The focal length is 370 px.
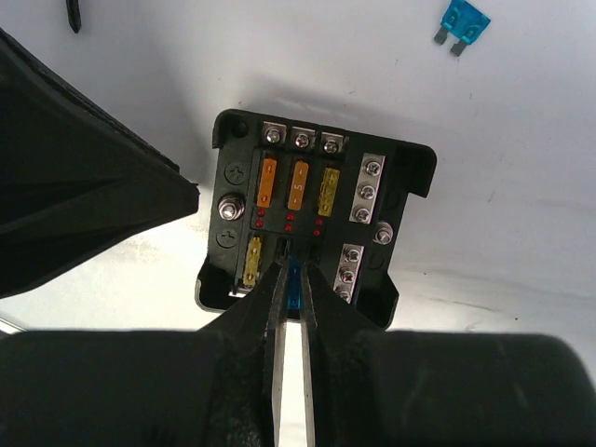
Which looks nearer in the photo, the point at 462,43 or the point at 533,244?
the point at 462,43

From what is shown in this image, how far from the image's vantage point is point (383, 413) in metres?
0.036

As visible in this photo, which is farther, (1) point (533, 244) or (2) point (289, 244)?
(1) point (533, 244)

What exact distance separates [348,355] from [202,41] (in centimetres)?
16.1

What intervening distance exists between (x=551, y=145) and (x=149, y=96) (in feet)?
0.650

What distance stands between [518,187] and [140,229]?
7.19 inches

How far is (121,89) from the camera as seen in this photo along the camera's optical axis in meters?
0.165

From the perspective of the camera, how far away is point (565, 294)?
8.25 inches

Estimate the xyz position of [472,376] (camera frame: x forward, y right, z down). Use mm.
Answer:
(31, 15, 13)

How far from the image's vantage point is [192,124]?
0.562 ft

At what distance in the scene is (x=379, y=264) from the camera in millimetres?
176

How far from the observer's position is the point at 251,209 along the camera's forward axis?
0.157 m

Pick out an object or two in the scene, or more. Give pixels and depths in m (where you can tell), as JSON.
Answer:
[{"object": "loose blue fuse", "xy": [463, 22], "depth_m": 0.162}, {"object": "fuse box", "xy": [307, 200], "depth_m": 0.157}, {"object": "small blue fuse", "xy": [294, 287]}]

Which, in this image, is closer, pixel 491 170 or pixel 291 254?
pixel 291 254

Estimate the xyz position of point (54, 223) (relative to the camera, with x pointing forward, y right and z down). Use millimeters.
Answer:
(114, -77, -1)

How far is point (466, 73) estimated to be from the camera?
0.171 m

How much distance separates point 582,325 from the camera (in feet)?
0.709

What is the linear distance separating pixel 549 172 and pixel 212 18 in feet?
0.595
